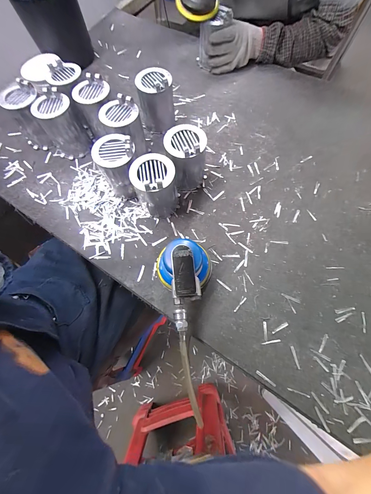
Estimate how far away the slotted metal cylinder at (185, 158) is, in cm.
47.0
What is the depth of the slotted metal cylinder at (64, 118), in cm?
52.6
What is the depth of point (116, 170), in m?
0.426
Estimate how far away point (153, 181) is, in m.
0.405
